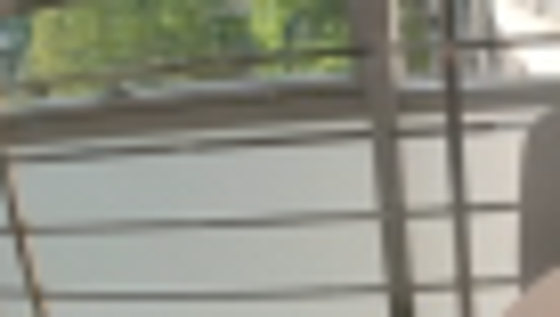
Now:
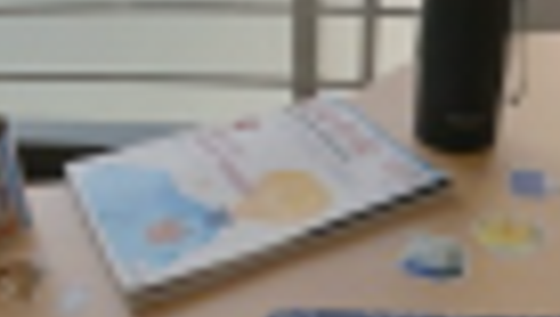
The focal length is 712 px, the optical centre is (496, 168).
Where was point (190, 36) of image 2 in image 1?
[275, 249]
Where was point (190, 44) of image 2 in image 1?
[276, 257]
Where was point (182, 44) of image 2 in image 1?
[267, 258]
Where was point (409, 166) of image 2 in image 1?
out of view
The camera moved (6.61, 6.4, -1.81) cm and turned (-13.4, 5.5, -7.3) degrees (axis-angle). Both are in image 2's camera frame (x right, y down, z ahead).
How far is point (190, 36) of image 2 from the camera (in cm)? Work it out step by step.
Same point in image 1: (275, 249)
Lens distortion: too large to triangulate
Depth ≈ 176.0 cm
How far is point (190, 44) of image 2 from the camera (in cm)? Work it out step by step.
Same point in image 1: (276, 257)
Lens distortion: too large to triangulate
Depth ≈ 177.1 cm
